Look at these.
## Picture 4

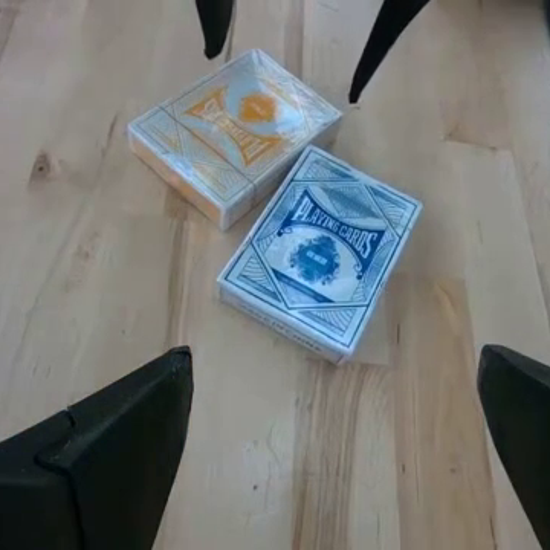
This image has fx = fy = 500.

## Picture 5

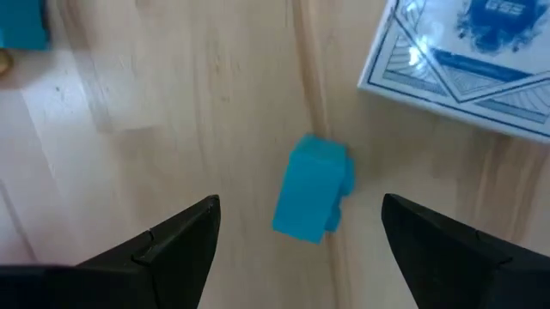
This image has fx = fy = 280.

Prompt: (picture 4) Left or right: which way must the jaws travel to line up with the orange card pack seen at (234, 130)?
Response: Left.

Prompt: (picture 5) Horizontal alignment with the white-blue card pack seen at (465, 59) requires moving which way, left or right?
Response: Right.

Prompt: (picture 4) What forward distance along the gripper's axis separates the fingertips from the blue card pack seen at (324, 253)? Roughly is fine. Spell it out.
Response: Twelve centimetres.

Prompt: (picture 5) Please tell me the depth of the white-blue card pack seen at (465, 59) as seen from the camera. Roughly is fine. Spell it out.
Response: Nine centimetres.

